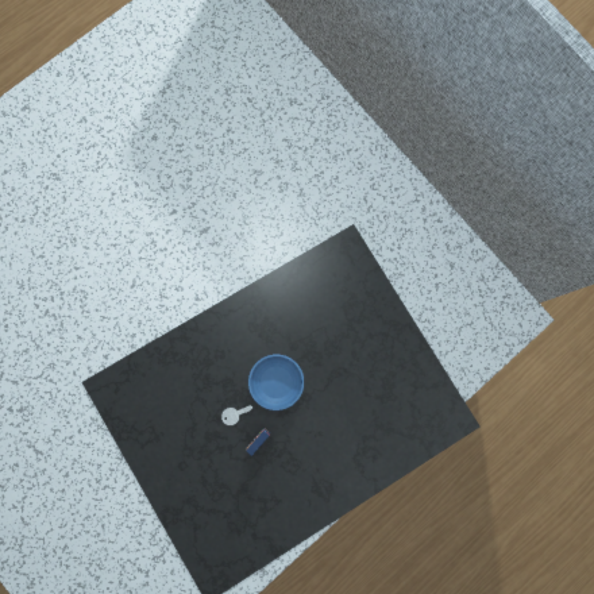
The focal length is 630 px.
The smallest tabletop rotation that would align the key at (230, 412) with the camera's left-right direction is 41°.
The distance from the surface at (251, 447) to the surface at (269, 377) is 11.7 cm.
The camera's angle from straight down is 9°.
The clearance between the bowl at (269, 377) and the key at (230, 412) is 1.5 cm.
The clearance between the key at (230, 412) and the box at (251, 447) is 3.3 cm.
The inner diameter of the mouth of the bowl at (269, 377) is 7.7 cm.
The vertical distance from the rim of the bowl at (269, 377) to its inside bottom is 1.8 cm.
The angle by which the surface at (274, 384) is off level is 0°.
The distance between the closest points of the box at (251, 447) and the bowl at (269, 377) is 2.8 cm.
